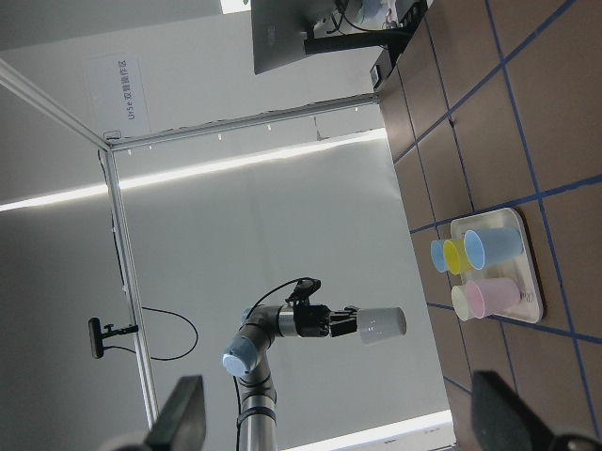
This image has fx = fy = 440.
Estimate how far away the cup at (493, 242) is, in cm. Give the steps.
Actual span ≈ 6.7 cm
Edges: (492, 228), (495, 264)
Span in pixels = √((495 − 492)² + (264 − 228)²) = 36 px
Distance = focal length × actual span / span in pixels = 440 × 6.7 / 36 = 81.9 cm
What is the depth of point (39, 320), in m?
2.33
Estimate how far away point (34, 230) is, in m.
2.36
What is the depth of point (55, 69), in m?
2.54
